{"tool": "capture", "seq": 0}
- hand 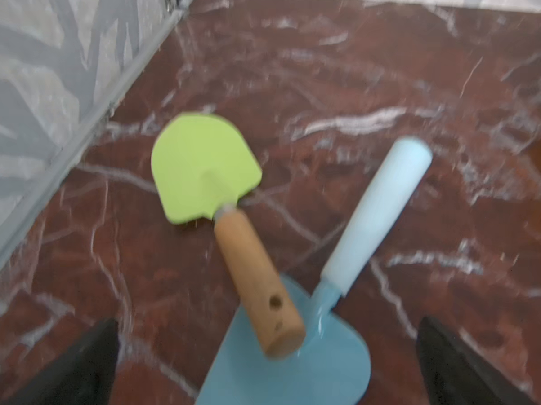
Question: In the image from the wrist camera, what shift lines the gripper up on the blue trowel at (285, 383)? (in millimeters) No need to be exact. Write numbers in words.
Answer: Nine millimetres to the right, sixty-four millimetres down

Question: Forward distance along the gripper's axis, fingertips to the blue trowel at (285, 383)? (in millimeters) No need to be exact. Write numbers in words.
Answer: Twenty millimetres

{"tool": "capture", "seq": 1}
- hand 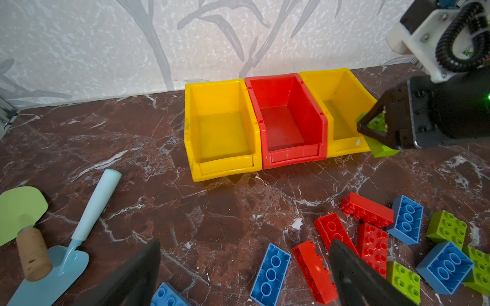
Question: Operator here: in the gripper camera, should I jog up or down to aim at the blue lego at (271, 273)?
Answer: Down

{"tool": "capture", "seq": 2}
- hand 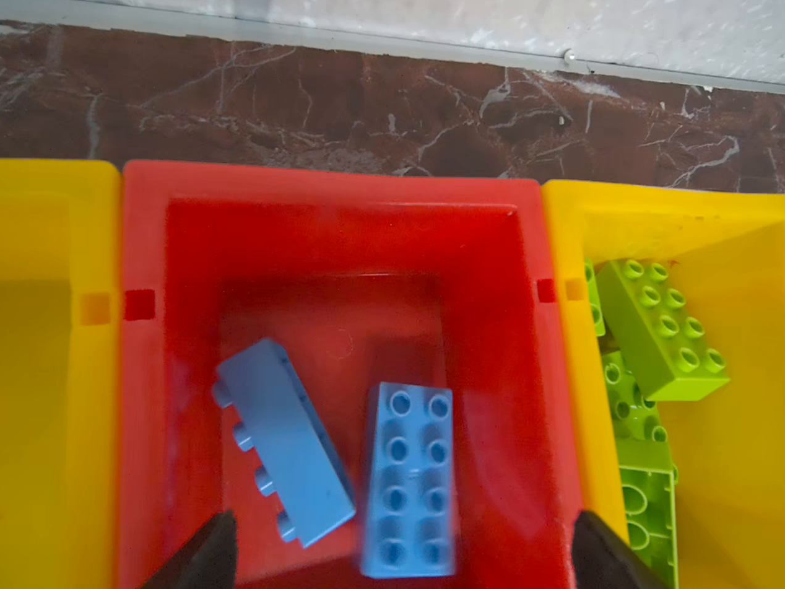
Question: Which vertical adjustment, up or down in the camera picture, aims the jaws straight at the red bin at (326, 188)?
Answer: Up

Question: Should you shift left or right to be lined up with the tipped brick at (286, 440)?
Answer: Left

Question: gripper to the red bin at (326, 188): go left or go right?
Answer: Left

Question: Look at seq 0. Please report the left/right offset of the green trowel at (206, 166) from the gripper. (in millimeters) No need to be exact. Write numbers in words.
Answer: Forty-five millimetres to the left

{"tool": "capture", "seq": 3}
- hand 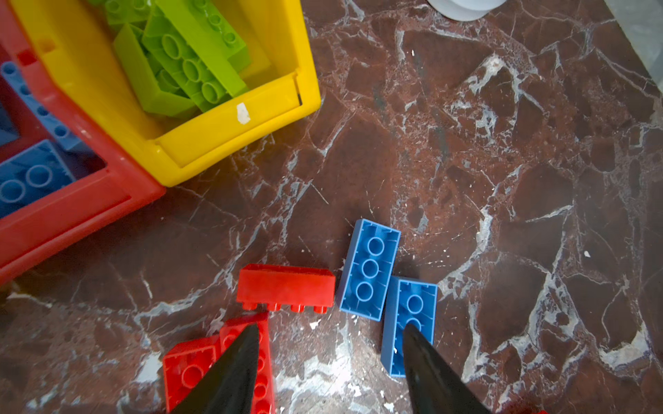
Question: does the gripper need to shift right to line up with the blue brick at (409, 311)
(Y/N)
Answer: Y

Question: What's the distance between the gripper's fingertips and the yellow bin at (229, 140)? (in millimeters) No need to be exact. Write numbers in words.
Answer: One hundred twenty-seven millimetres

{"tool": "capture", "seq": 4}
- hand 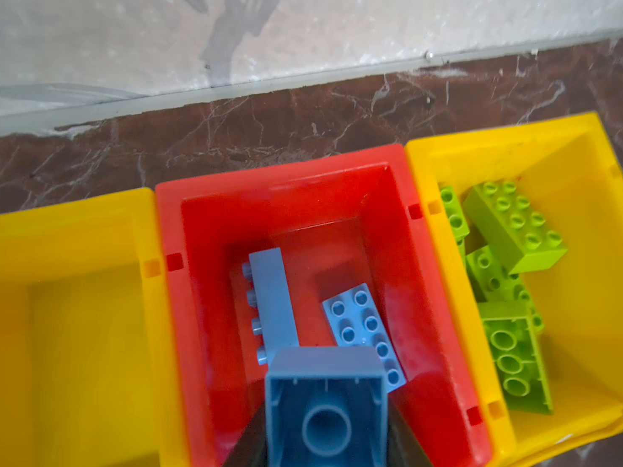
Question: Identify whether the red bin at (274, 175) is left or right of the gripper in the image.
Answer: Left

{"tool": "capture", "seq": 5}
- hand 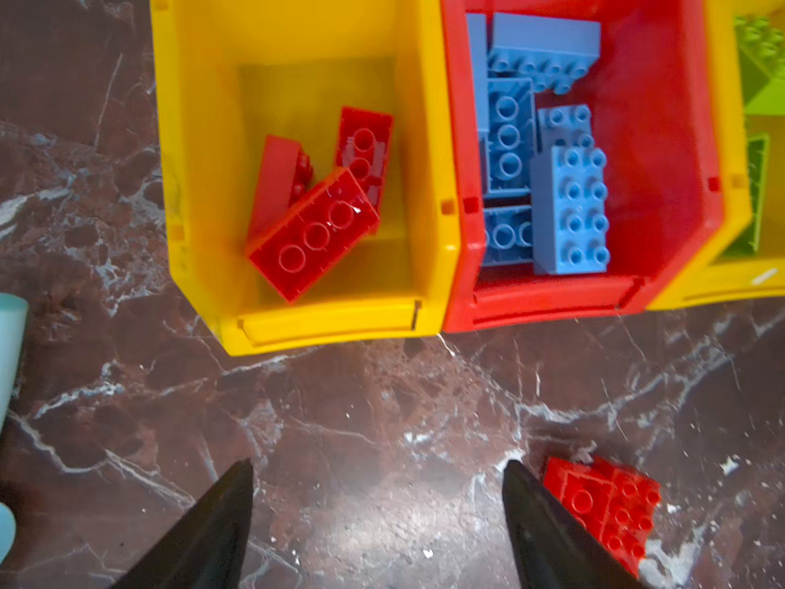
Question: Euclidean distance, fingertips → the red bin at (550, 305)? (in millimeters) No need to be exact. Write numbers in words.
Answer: One hundred forty-two millimetres

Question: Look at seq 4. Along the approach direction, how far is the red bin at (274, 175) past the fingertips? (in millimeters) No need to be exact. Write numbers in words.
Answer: Seventy-two millimetres

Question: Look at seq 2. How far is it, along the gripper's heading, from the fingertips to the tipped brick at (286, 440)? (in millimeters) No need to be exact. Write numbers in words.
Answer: Forty-five millimetres

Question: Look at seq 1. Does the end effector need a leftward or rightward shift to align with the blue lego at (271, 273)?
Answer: Right

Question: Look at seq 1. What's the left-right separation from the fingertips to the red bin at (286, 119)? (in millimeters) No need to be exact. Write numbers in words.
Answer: Ninety-nine millimetres to the right

